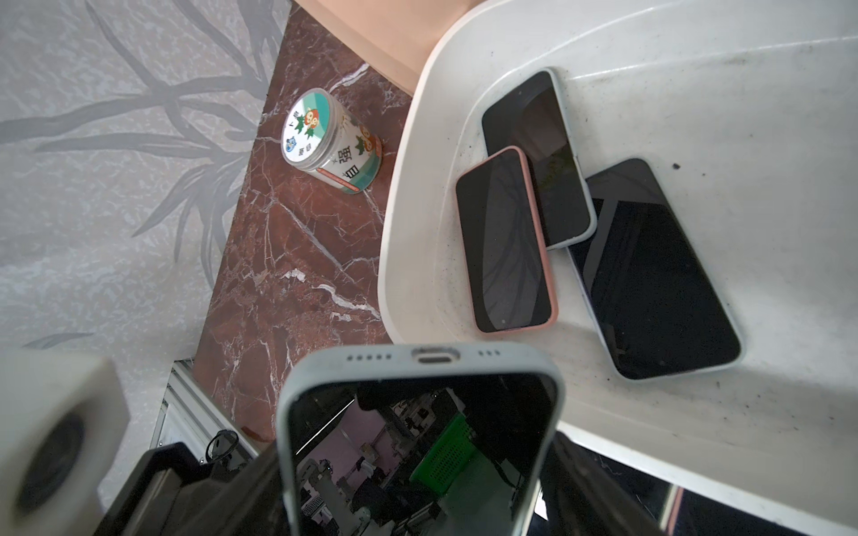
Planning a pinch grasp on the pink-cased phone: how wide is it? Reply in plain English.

It's about 0.074 metres across.

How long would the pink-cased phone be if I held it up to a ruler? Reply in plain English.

It measures roughly 0.146 metres.

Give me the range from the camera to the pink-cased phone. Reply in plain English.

The pink-cased phone sits about 0.261 metres away.

